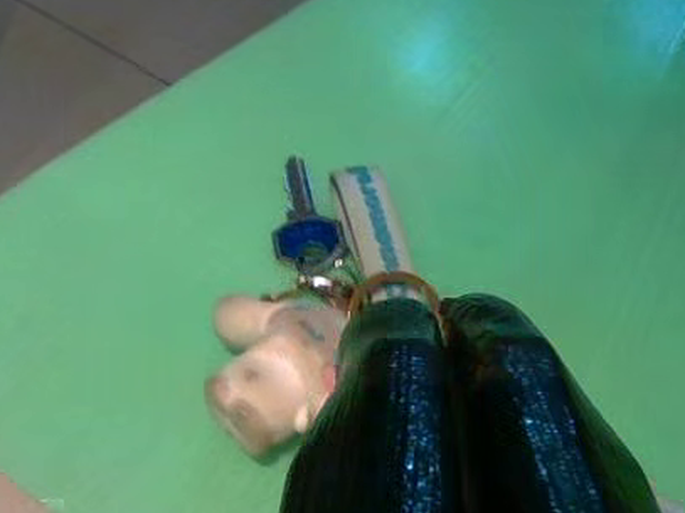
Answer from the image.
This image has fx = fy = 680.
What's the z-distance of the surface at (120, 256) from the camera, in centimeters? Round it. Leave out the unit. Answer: 17
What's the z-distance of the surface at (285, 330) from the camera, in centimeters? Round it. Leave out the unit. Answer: 15
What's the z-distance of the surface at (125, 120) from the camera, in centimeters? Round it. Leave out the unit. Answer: 20
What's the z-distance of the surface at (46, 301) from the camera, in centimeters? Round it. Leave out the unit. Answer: 16
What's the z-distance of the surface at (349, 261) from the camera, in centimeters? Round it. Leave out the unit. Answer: 17
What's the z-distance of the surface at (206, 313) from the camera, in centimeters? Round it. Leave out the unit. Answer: 16
